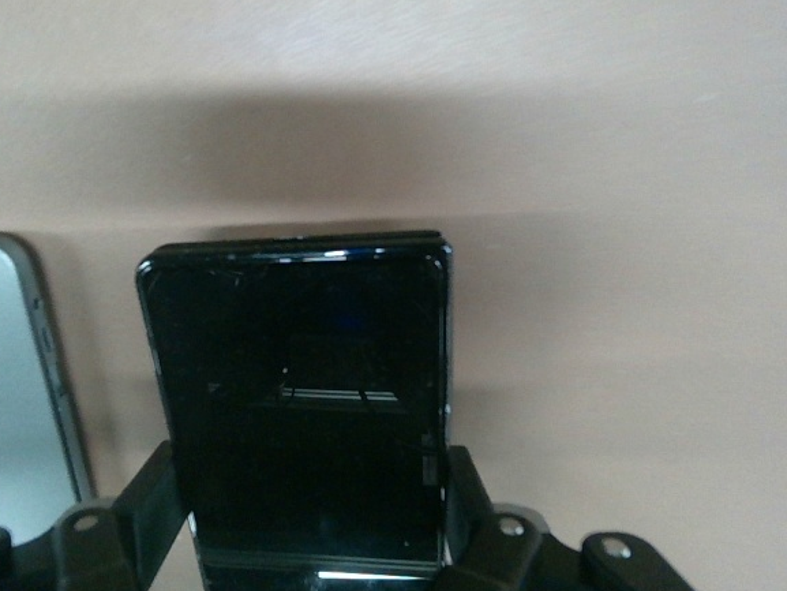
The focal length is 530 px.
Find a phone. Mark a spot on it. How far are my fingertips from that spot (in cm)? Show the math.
Where the fingertips would meet: pixel (319, 464), depth ≈ 16.4 cm
Phone: pixel (300, 348), depth ≈ 12.4 cm
Ahead = object depth - fingertip depth = 12.4 - 16.4 = -4.0 cm
Right of the fingertips ≈ -0.2 cm
Down from the fingertips ≈ -4.2 cm
Total distance = sqrt(ahead^2 + right^2 + down^2) = sqrt((-4.0)^2 + (-0.2)^2 + (-4.2)^2) = 5.8 cm
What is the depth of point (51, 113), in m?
0.140
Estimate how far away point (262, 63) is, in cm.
13.5
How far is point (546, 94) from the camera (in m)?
0.137
